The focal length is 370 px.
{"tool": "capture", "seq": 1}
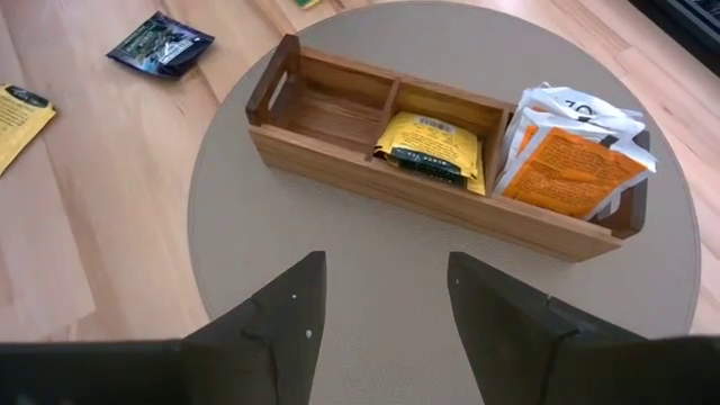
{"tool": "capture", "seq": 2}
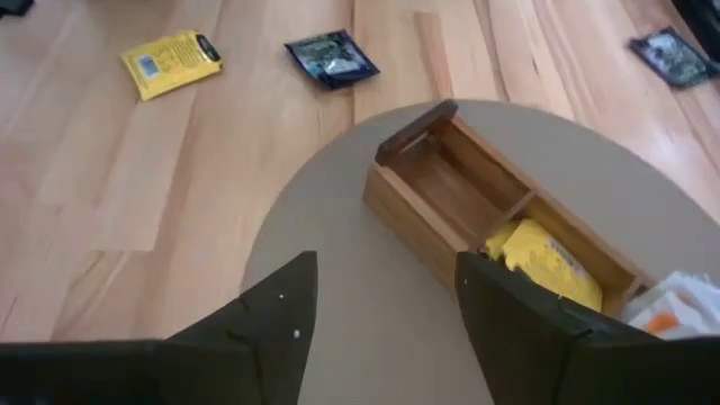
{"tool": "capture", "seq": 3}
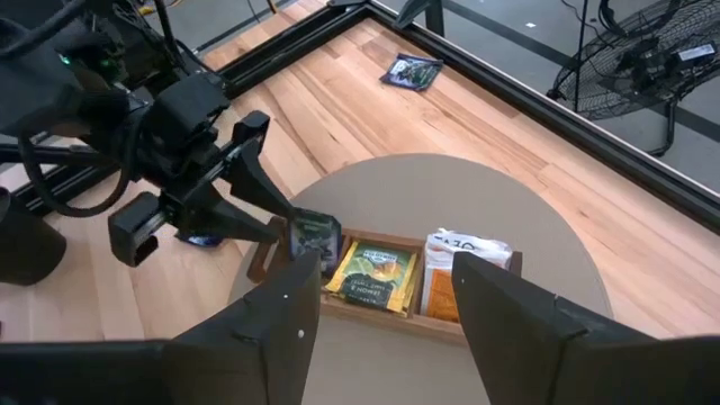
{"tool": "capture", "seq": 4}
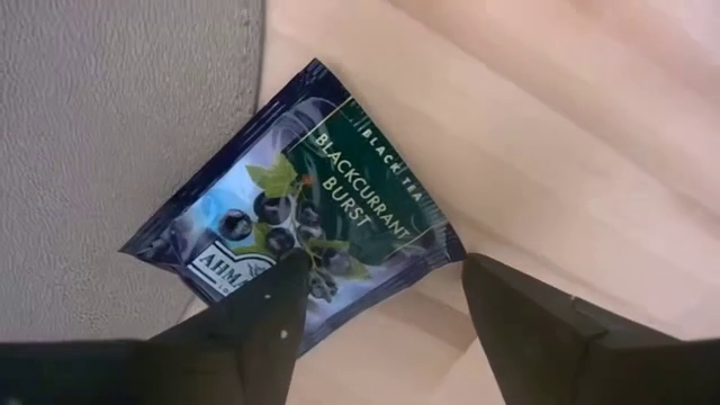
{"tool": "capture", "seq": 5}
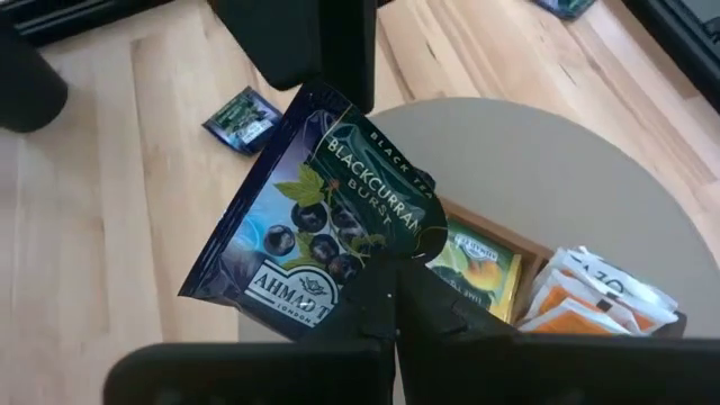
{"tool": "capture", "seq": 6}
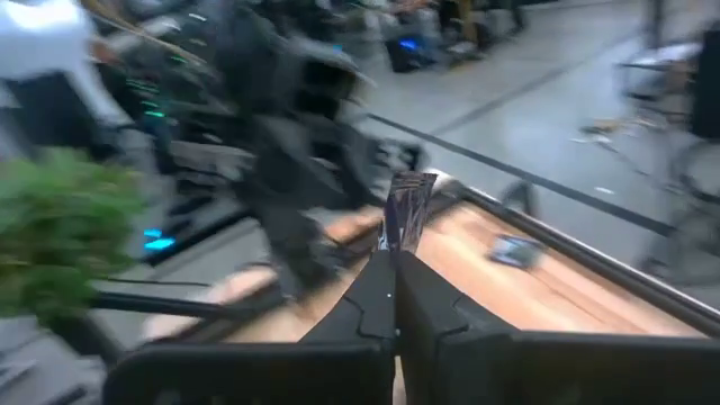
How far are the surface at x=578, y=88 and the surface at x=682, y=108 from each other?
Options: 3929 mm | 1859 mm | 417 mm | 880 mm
880 mm
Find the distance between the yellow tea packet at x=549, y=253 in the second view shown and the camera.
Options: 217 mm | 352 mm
217 mm
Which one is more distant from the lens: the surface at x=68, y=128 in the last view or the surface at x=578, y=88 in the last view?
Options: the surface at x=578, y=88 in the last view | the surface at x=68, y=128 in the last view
the surface at x=68, y=128 in the last view
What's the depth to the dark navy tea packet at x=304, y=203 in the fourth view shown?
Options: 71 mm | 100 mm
100 mm
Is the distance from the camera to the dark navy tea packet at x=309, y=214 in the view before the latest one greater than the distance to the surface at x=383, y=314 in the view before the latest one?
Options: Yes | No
Yes
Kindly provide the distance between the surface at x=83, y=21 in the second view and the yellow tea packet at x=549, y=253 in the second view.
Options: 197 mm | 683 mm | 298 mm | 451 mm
451 mm
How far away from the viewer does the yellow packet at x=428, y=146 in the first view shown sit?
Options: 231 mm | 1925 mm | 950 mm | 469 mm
231 mm
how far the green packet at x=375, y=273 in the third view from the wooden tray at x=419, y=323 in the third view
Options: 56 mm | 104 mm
56 mm
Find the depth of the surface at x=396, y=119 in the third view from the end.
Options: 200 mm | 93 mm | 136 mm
93 mm
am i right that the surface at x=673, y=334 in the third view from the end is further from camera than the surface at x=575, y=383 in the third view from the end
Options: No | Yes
Yes
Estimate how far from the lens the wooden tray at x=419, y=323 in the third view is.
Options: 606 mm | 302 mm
302 mm
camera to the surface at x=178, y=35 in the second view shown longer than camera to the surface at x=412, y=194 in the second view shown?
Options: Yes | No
Yes
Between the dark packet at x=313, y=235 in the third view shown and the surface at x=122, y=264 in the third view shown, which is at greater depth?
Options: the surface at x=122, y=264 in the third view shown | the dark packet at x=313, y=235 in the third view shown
the surface at x=122, y=264 in the third view shown
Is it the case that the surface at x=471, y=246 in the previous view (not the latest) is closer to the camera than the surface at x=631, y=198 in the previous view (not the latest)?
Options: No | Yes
Yes
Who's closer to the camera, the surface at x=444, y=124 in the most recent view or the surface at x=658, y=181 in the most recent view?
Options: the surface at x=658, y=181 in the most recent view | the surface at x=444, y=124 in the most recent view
the surface at x=658, y=181 in the most recent view
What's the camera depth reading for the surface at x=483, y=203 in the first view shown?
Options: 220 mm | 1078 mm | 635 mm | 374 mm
220 mm
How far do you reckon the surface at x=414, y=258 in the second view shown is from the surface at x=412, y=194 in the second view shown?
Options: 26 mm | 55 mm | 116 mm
55 mm
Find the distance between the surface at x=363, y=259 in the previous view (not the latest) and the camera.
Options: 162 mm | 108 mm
108 mm
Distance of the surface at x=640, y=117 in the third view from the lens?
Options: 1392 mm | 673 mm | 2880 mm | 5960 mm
1392 mm
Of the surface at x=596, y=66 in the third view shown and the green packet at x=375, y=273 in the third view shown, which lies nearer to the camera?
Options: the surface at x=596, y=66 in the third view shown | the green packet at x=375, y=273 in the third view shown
the green packet at x=375, y=273 in the third view shown
